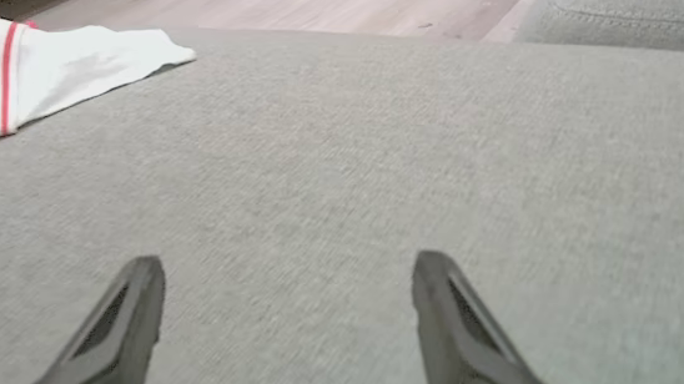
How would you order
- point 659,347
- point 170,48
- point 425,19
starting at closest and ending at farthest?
point 659,347, point 170,48, point 425,19

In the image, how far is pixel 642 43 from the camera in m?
0.478

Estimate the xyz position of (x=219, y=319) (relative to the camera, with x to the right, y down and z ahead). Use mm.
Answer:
(-39, 40, 188)

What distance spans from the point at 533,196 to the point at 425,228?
0.039 m

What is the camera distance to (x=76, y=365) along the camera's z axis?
8.0 cm

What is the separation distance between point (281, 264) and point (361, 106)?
4.62 inches

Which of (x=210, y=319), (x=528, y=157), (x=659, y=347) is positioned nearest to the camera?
(x=659, y=347)

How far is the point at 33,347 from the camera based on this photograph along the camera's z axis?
0.626ft

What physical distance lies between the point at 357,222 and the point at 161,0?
1908 mm

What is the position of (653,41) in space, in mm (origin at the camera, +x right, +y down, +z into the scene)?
(225, -109, 475)

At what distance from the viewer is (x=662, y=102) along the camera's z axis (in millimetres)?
271

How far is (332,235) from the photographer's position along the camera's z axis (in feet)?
0.702

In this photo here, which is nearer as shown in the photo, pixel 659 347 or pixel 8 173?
pixel 659 347

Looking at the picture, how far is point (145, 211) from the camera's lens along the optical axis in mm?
244

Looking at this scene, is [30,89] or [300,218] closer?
[300,218]

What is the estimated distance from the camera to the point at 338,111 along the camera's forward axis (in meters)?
0.296

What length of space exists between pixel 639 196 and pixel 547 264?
0.047 meters

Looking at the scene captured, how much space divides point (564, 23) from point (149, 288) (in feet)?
1.603

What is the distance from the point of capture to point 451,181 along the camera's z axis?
23.2 cm

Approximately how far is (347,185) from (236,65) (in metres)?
0.168

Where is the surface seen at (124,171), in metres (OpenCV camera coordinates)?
(-0.100, -0.009, 0.274)

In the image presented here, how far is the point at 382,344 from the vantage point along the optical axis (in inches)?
6.78
